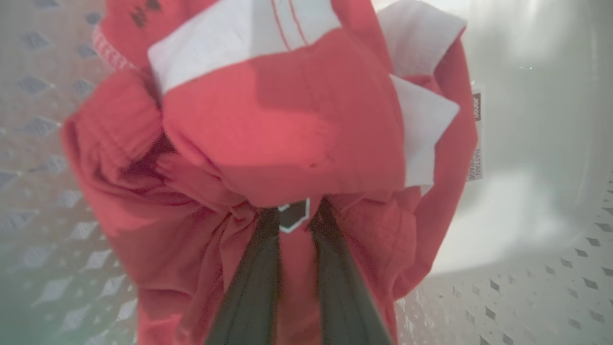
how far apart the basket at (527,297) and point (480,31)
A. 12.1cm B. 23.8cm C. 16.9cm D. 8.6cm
C
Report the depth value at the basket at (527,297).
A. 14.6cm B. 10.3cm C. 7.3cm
A
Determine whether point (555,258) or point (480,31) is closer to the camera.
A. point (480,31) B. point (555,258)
A
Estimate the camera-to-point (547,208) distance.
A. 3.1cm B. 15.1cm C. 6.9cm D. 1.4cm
B
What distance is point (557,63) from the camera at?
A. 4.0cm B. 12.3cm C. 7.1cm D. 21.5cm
B
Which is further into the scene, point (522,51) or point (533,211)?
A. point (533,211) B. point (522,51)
A
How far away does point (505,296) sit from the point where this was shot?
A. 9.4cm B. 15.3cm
B
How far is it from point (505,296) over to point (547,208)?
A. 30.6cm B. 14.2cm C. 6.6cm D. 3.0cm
C
